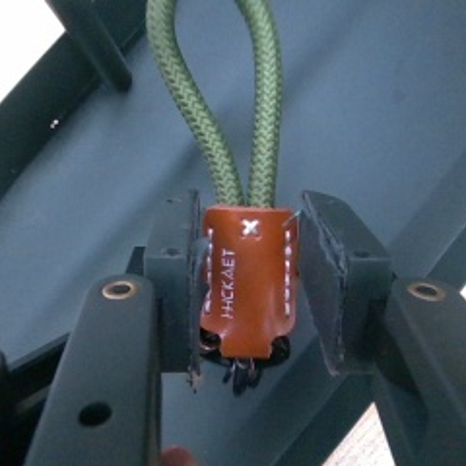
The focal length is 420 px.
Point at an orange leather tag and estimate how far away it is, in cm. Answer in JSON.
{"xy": [247, 315], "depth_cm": 9.2}
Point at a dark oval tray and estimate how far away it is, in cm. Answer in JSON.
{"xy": [447, 92], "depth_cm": 16.6}
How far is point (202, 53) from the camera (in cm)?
17.5
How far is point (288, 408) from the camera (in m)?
0.155
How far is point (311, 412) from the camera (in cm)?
15.4
